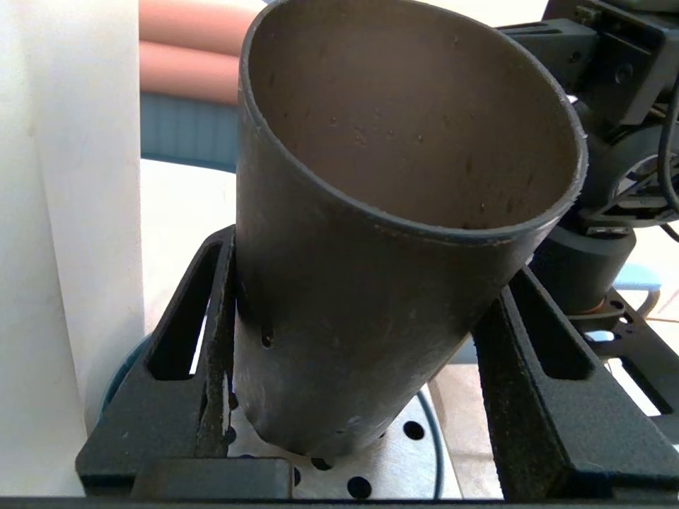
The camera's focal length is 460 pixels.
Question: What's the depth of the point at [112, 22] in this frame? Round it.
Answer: 0.13 meters

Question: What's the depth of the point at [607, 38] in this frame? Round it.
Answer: 0.27 meters

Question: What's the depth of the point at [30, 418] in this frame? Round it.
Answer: 0.12 meters

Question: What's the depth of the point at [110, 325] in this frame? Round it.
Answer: 0.16 meters

